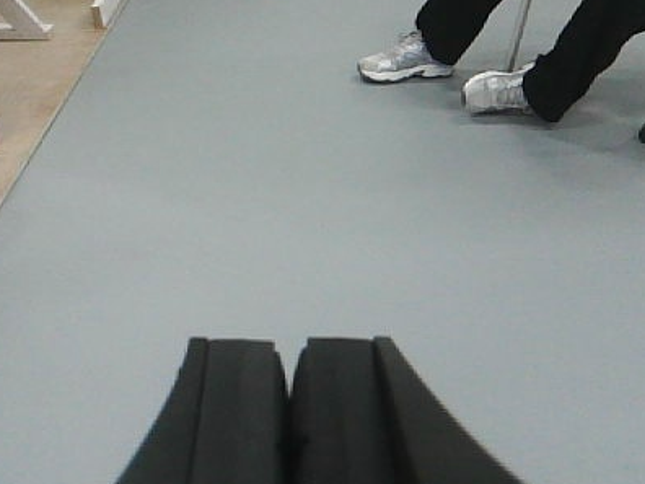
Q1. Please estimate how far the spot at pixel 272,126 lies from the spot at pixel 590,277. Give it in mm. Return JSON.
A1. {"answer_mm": 913}

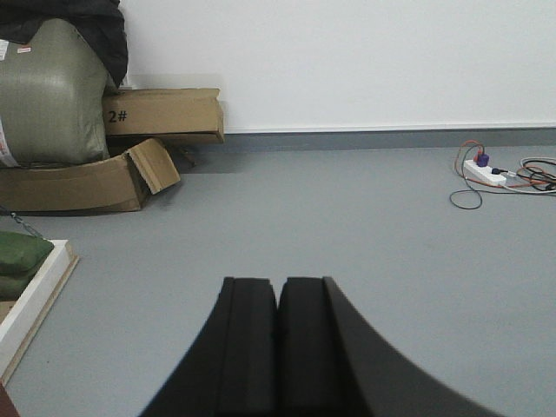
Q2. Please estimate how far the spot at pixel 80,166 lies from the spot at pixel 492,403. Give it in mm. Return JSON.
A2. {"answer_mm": 1527}

